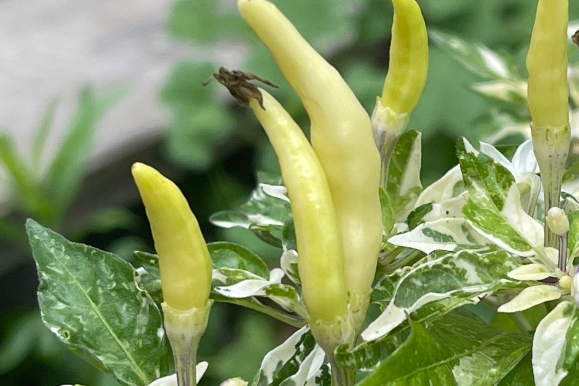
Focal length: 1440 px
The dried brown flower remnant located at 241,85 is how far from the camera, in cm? I'd estimate 21.8 cm.
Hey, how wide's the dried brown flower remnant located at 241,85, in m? Maybe 0.005 m.
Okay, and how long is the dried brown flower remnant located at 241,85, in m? Estimated 0.010 m.
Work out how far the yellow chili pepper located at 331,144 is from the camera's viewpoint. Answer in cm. Looks like 22.1 cm.
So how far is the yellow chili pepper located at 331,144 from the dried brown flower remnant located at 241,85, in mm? That's roughly 16 mm.
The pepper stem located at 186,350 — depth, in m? 0.234 m or so.
